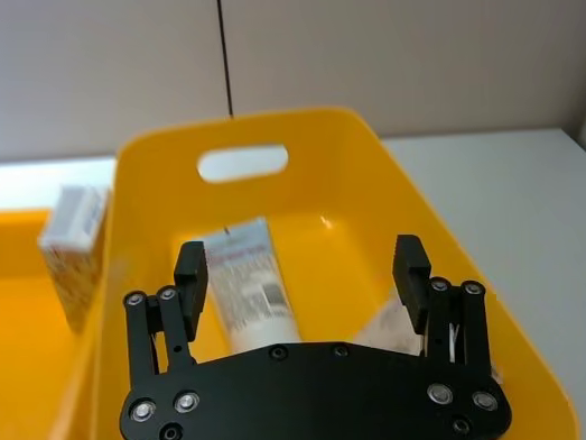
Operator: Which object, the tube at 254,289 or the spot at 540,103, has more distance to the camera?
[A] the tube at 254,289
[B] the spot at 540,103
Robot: [B]
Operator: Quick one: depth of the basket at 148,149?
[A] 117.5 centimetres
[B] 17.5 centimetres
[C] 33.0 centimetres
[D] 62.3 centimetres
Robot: [C]
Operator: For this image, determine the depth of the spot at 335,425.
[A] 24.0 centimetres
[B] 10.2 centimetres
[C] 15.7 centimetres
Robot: [B]
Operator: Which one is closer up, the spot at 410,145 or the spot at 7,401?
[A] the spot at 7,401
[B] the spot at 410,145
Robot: [A]
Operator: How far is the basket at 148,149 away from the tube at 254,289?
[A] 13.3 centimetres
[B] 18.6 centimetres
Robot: [A]
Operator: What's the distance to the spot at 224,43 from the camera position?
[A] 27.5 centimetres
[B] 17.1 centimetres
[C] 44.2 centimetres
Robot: [C]
